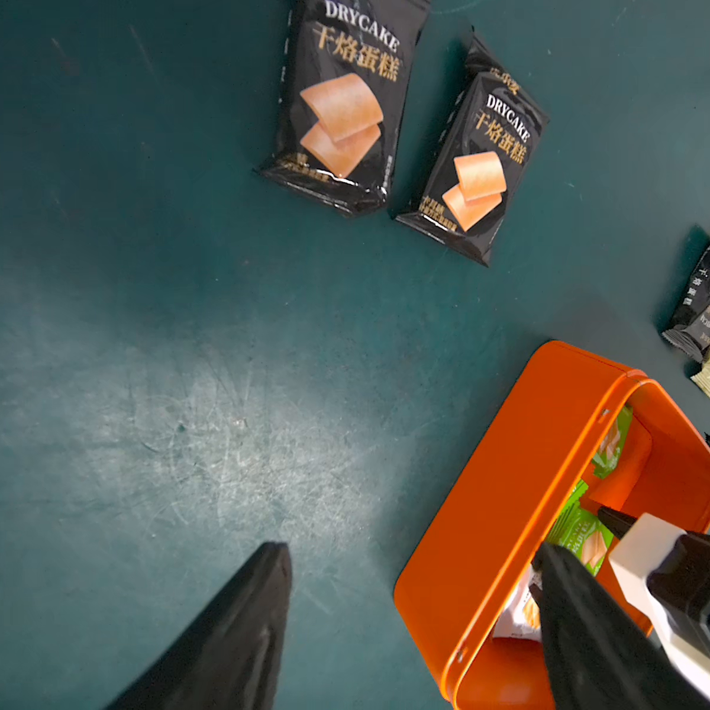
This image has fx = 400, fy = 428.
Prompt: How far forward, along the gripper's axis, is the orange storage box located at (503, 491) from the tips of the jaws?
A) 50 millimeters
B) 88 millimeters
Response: B

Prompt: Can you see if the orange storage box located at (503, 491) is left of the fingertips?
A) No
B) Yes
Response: A

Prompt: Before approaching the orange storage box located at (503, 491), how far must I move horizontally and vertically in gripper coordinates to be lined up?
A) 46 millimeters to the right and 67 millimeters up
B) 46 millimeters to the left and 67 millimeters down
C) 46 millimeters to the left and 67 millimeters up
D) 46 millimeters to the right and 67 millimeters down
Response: D

